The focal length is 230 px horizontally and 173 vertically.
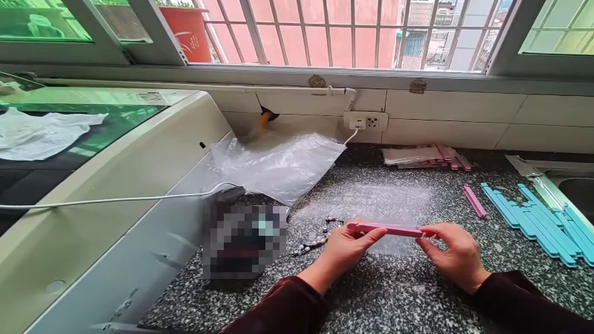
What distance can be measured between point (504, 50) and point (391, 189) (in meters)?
0.476

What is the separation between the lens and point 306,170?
527 mm

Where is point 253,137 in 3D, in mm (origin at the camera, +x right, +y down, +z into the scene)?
(-107, -103, 709)

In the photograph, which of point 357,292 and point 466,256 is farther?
point 357,292

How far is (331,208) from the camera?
1.559 feet

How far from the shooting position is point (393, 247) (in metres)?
0.360

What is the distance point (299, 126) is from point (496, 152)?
57.3 centimetres

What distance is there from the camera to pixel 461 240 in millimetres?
262

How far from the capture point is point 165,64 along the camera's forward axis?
74.1cm

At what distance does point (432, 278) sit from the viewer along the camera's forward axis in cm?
29.6

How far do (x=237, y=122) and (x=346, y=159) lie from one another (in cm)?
32.2

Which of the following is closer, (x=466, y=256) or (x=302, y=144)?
(x=466, y=256)

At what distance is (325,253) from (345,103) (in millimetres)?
472

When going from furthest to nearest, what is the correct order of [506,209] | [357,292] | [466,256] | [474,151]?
[474,151]
[506,209]
[357,292]
[466,256]

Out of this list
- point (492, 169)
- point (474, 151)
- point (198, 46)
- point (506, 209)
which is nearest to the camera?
point (506, 209)

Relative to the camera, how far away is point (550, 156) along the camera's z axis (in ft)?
1.651

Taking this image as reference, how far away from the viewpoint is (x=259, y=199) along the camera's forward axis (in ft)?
1.778

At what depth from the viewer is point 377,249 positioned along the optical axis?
1.191ft

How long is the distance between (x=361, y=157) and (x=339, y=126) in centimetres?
12.7

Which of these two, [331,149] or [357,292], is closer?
[357,292]

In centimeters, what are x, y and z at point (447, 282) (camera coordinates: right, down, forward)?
(21.7, 22.8, 28.4)

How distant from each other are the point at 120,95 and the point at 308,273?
583 millimetres

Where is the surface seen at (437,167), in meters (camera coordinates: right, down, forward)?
(0.351, -0.003, 0.530)
